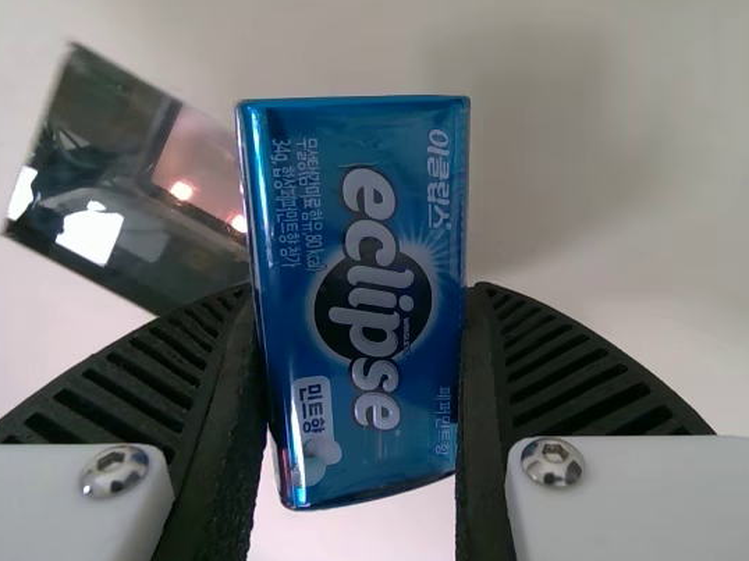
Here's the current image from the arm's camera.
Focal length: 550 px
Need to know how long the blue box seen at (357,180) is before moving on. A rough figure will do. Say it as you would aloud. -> three inches
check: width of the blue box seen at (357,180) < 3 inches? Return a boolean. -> true
